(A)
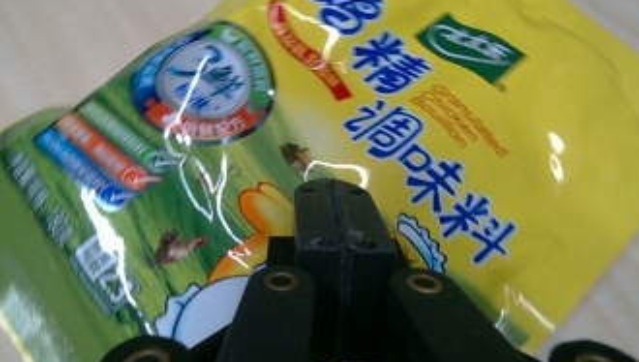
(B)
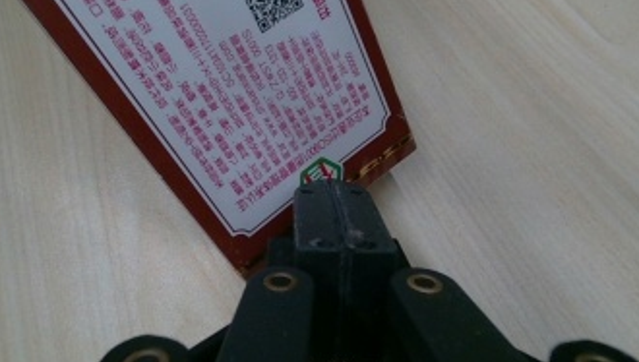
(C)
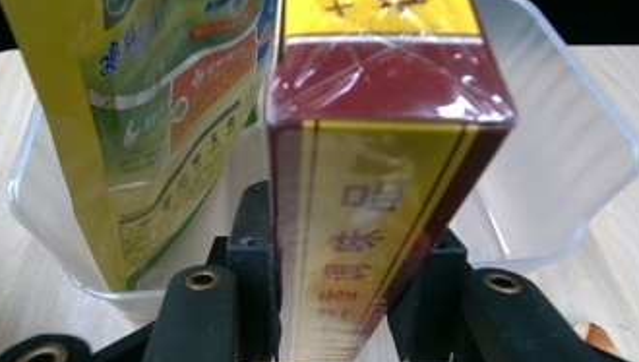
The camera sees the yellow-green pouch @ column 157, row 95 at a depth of 4.5 in.
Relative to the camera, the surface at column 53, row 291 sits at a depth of 8.1 in.
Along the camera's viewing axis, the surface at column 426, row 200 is 2.1 in out.
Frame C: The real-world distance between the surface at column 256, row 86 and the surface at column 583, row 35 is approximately 44.8 in.
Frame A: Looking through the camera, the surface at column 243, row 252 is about 4.1 in away.
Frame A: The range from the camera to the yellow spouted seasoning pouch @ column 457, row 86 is 5.9 in.
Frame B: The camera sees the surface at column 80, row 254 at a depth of 5.1 in.
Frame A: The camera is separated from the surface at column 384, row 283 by 3.0 in.
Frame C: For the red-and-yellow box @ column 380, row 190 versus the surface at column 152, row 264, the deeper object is the surface at column 152, row 264.
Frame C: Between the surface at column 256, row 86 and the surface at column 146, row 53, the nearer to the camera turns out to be the surface at column 146, row 53.
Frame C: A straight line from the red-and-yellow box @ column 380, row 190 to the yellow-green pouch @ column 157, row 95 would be 3.4 in long.
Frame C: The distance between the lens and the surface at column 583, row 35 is 41.8 in.
